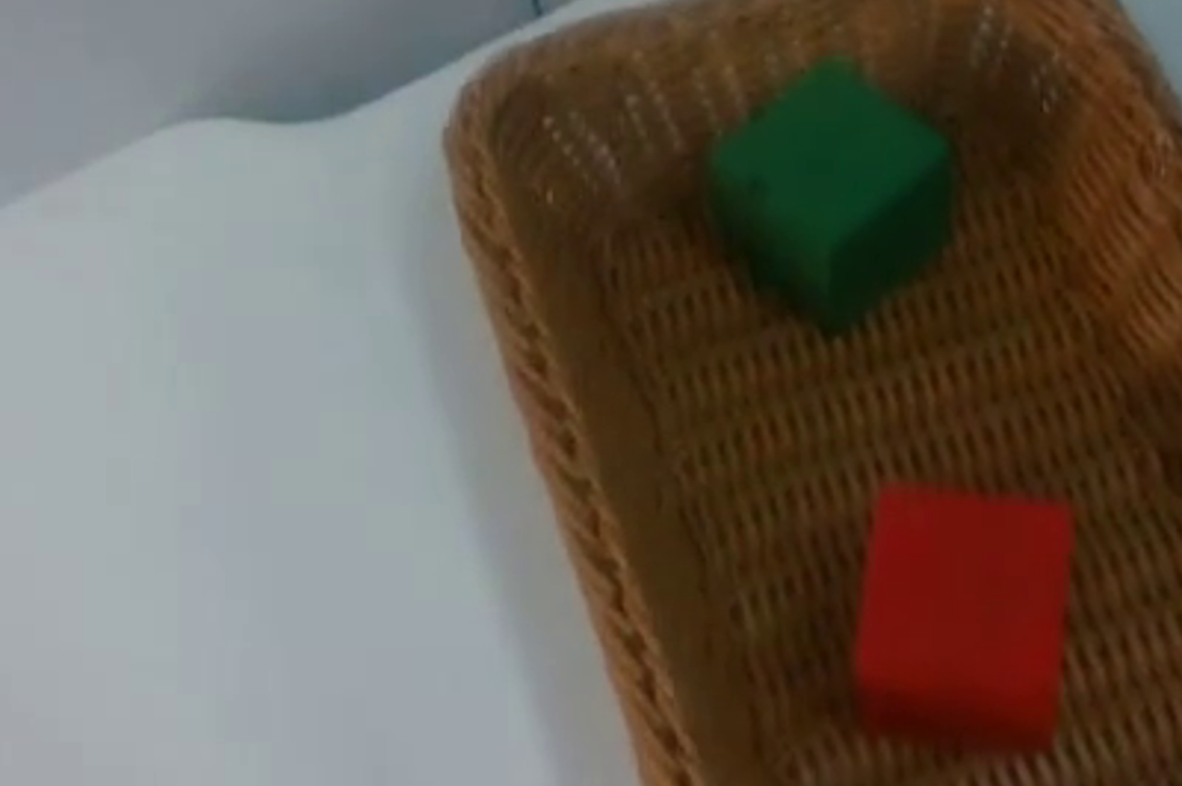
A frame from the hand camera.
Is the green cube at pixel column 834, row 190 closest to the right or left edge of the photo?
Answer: right
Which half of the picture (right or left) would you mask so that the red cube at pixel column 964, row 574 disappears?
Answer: right
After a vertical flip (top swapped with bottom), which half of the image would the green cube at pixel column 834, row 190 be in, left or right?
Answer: right
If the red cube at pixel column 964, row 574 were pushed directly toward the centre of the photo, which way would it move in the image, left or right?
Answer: left
